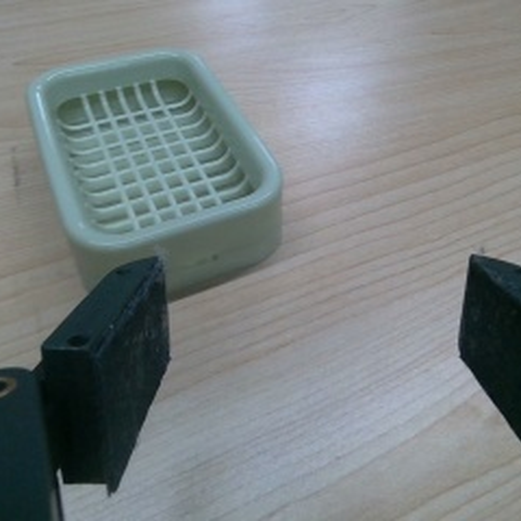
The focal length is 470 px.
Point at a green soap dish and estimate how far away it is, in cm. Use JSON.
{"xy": [163, 170], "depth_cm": 20.8}
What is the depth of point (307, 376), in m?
0.169
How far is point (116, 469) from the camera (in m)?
0.073
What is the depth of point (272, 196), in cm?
17.7
